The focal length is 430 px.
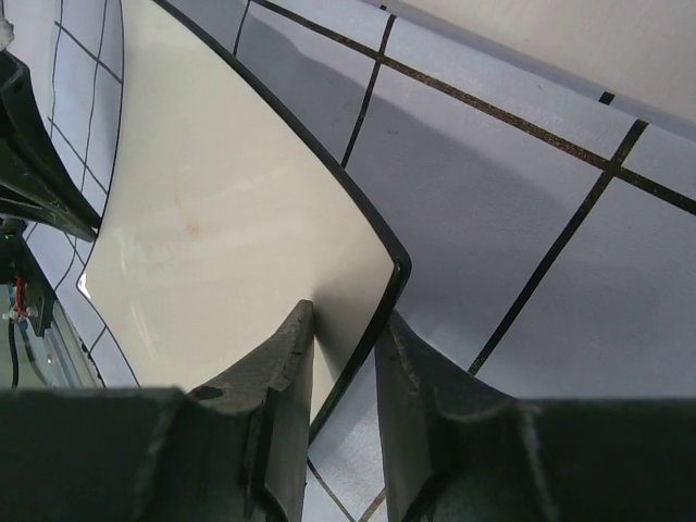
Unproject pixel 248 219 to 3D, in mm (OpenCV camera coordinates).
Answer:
(-43, -17, 177)

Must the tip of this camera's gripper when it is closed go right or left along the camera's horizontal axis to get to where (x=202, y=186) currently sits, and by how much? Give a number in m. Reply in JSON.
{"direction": "left", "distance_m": 0.068}

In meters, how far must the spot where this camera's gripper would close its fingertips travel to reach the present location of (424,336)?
0.03

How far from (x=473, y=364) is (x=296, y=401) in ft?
0.24

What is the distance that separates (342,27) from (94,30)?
0.24 meters

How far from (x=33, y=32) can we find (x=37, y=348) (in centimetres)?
32.6

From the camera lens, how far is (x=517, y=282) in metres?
0.13

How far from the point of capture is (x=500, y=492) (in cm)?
4.0

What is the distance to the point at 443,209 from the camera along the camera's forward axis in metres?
0.14

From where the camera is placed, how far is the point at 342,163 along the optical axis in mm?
165

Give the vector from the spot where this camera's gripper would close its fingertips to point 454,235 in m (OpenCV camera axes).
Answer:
(0.036, -0.025, -0.010)

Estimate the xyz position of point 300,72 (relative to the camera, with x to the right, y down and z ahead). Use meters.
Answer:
(-0.021, -0.078, 0.174)

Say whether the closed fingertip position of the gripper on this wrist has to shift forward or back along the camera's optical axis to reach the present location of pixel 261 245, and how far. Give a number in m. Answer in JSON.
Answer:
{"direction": "forward", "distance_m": 0.025}

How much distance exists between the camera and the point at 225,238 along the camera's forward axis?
0.639ft

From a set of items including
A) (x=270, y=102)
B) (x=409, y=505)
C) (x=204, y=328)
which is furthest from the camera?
(x=204, y=328)

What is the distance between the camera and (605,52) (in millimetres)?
109

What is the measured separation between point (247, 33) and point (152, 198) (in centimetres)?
10.4

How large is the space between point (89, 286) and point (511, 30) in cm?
32.8

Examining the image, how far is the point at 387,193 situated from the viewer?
0.15m

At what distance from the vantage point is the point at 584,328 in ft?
0.39

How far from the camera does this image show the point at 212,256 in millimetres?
212

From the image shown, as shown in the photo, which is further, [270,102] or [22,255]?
[22,255]

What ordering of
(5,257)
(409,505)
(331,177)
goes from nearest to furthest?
(409,505)
(331,177)
(5,257)

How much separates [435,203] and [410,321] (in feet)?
0.14

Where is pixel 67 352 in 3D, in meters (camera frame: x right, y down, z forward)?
(-0.281, 0.091, 0.417)

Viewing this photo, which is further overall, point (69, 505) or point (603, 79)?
point (603, 79)

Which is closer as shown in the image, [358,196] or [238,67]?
[358,196]
